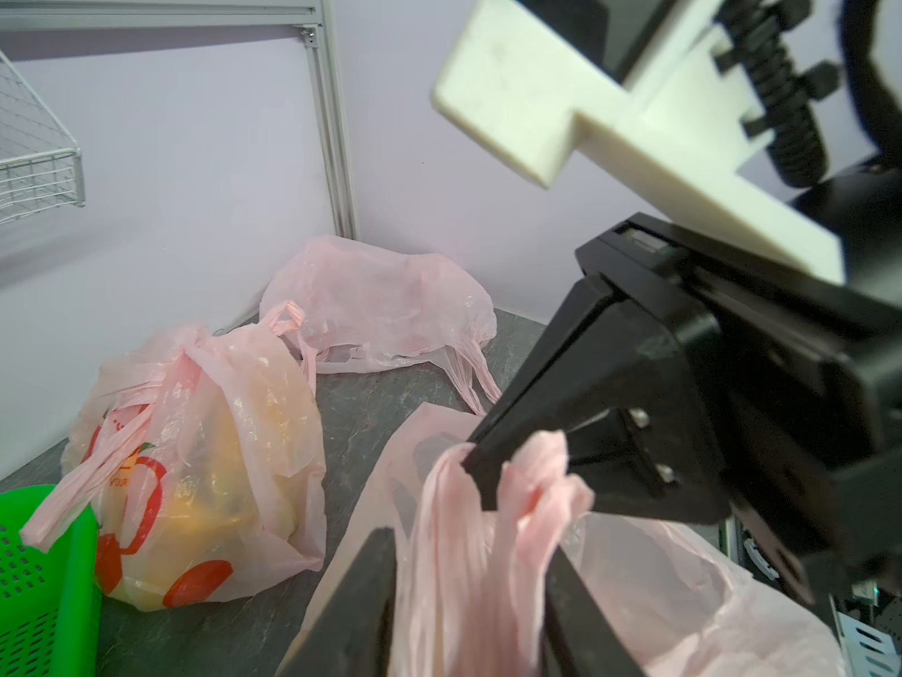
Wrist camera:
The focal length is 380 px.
You're trying to reach the bag at (193, 459). Move left or right?
=> left
How far to go forward till I'm level with the bag at (193, 459)? Give it in centimeters.
=> 17.4
